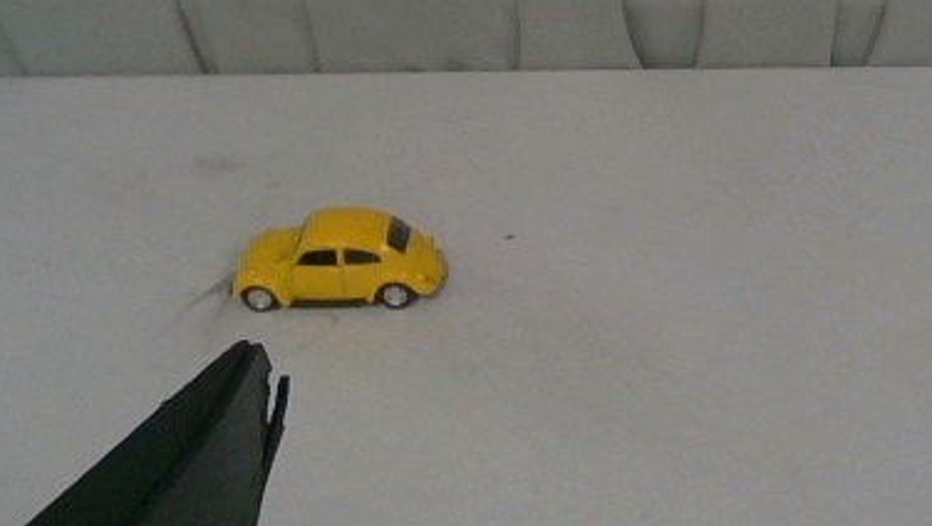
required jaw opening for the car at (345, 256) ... 4.5 cm.
